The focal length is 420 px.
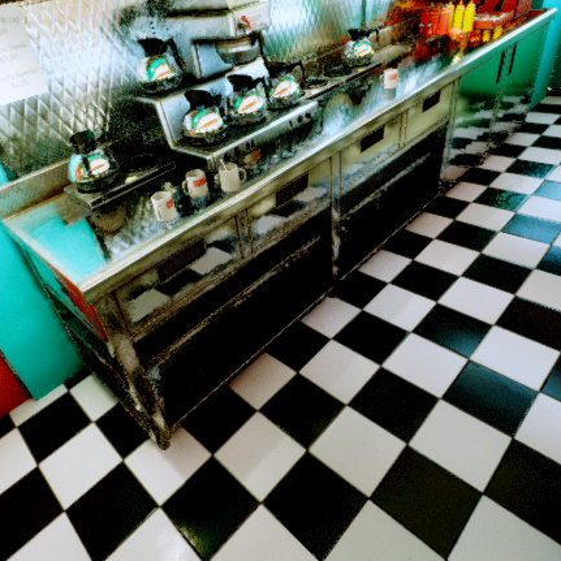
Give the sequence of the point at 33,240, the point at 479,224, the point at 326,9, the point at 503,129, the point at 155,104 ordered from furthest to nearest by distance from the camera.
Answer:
the point at 503,129, the point at 479,224, the point at 326,9, the point at 155,104, the point at 33,240

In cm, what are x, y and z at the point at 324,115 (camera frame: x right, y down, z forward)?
(25, -100, 251)

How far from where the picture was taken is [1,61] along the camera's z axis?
161 cm

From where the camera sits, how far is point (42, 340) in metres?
2.30

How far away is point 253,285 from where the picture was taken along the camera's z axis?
2317mm

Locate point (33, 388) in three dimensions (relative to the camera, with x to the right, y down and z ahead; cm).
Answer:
(-150, 65, 237)

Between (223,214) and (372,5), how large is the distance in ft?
9.12

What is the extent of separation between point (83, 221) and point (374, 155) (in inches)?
69.3

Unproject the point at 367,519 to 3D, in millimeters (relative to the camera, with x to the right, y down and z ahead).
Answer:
(349, 1002, 1872)

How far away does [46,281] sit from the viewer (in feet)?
6.46

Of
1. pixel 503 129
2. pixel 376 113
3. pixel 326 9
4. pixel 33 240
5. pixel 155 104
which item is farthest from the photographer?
pixel 503 129

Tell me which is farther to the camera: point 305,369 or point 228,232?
point 305,369

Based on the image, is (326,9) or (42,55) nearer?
(42,55)

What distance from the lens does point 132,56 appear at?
2064 mm

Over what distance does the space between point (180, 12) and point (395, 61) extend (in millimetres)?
1970

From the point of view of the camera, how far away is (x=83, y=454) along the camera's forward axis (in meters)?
2.14

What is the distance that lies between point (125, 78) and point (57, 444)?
2.02 meters

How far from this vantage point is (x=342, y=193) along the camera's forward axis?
2510 mm

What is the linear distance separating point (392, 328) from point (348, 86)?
5.51ft

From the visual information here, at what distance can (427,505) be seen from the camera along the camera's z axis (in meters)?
1.91

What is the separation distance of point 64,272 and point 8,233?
702 mm

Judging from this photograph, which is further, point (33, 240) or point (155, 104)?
point (155, 104)

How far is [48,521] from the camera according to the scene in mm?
1895
